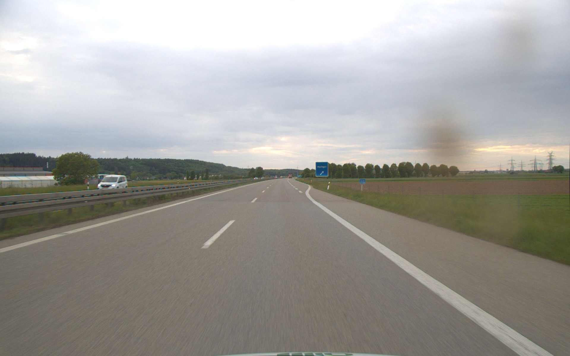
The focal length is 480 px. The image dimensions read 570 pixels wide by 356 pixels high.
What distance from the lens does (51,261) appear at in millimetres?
8402

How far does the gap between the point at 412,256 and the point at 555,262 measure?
2.54m

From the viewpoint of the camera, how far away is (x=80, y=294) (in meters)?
6.18

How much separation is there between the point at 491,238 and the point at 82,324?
10.3 metres

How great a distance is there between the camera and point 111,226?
560 inches

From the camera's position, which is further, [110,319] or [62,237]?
[62,237]

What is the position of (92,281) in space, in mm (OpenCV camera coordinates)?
(-2803, 1451, 6824)

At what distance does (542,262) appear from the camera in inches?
348

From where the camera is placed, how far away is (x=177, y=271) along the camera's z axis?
7.59 metres

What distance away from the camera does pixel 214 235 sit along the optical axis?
12.5m

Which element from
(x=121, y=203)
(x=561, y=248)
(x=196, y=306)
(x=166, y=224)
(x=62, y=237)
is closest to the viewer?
(x=196, y=306)

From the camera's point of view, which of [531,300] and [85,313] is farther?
[531,300]

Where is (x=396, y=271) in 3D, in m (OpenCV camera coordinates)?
(1.75, 1.50, 7.83)

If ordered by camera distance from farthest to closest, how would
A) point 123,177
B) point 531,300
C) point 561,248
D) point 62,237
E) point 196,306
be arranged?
1. point 123,177
2. point 62,237
3. point 561,248
4. point 531,300
5. point 196,306

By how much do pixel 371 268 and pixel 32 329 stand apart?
5.14 m

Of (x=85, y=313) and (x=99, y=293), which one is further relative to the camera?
(x=99, y=293)

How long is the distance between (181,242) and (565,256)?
7.91m

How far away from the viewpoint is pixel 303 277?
7256mm

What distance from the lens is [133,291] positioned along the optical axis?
6.32 metres

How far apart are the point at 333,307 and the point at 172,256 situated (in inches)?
171

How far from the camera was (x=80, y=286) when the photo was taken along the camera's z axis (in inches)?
258

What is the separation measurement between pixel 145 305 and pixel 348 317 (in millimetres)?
2364

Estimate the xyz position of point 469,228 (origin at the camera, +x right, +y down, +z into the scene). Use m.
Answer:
(5.19, 1.47, 13.82)
